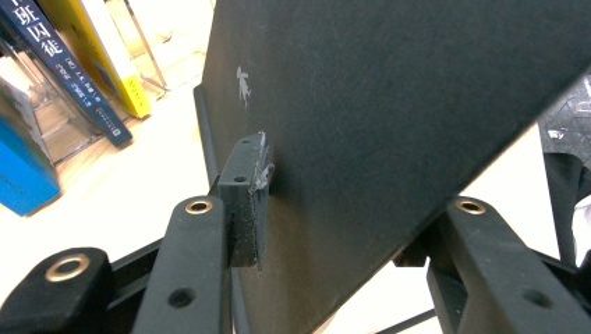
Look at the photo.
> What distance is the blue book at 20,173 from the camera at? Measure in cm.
19.6
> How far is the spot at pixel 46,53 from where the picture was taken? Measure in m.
0.185
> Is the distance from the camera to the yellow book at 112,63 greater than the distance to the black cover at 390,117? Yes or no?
Yes.
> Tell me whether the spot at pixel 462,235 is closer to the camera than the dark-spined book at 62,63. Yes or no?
Yes.
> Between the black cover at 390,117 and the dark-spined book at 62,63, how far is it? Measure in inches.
8.8
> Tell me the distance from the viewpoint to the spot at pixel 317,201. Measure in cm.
8.6
